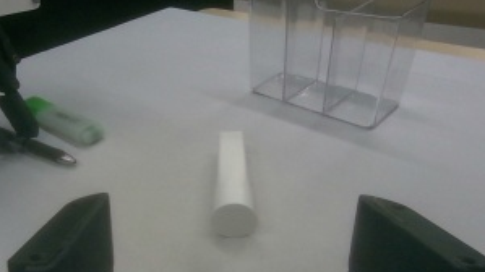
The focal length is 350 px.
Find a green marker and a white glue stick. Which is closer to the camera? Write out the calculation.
Green marker: pixel (62, 122), depth ≈ 32.1 cm
White glue stick: pixel (234, 217), depth ≈ 20.3 cm
Comparison: 20.3 < 32.1
Closer to the camera: white glue stick
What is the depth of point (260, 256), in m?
0.200
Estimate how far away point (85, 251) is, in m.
0.077
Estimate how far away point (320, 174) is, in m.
0.250
